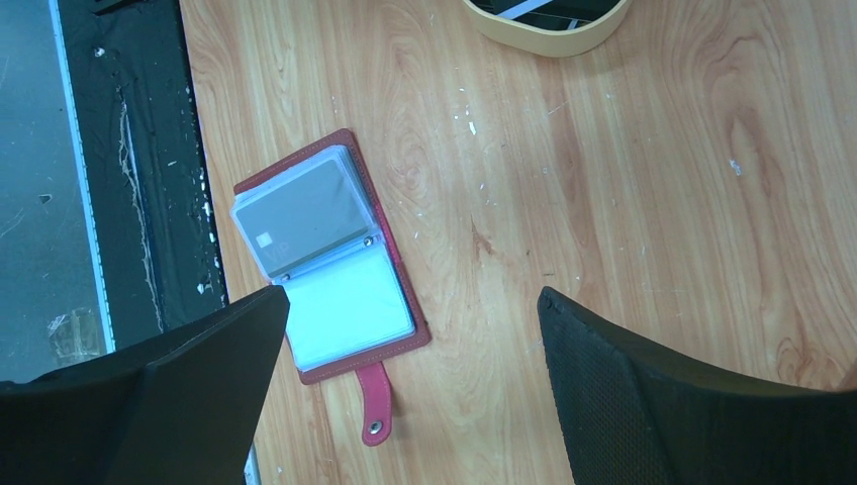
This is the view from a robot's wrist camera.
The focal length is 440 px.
Prompt: Work out how far left or right the card holder at (324,254) is from the claw. In cm, please. Roughly is fine. Use a full sentence.
Response: I need to move sideways to line up with the card holder at (324,254), and the move is 6 centimeters to the left.

Prompt: After going 4 centimeters forward, am I still short of the card holder at (324,254)? (yes/no)
Response: Yes.

